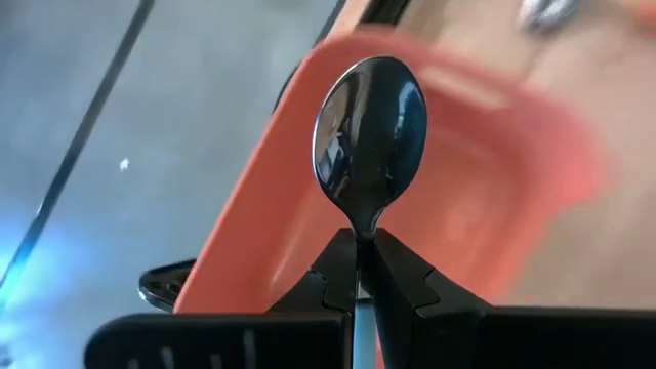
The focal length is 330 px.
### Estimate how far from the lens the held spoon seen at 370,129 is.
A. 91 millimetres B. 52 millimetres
A. 91 millimetres

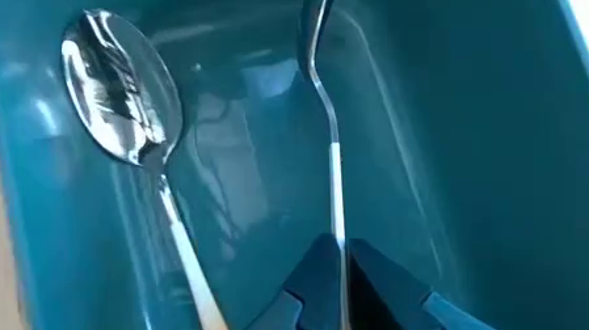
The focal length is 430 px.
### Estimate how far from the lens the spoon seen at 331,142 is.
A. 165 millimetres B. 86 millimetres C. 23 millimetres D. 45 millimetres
A. 165 millimetres

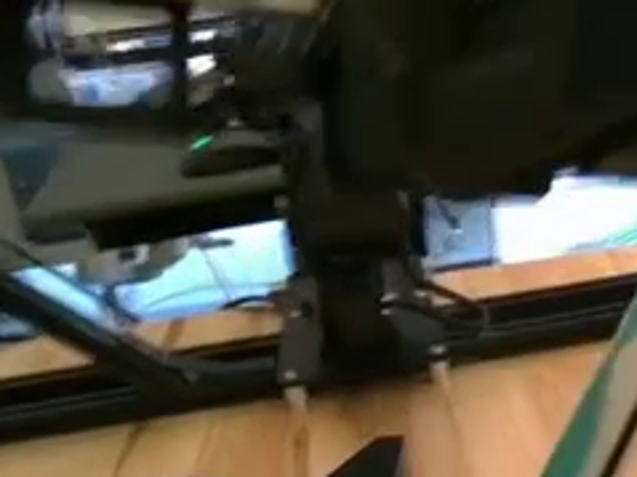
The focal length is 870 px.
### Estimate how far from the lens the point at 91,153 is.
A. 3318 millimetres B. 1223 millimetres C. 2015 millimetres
B. 1223 millimetres

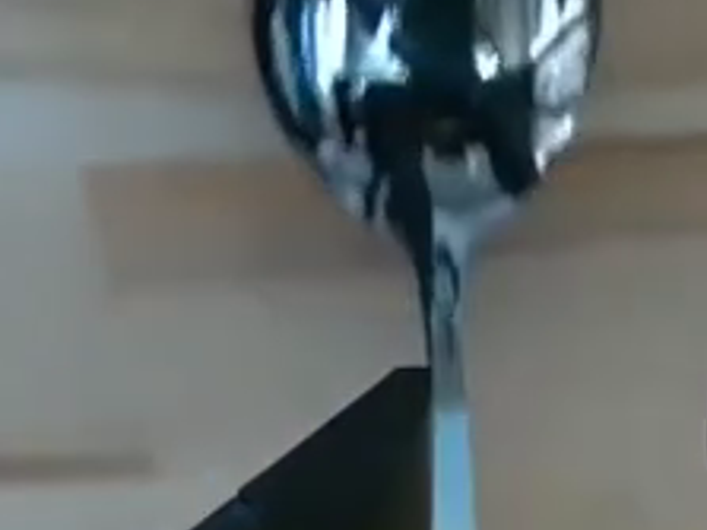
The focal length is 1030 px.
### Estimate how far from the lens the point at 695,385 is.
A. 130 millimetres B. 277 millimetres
A. 130 millimetres

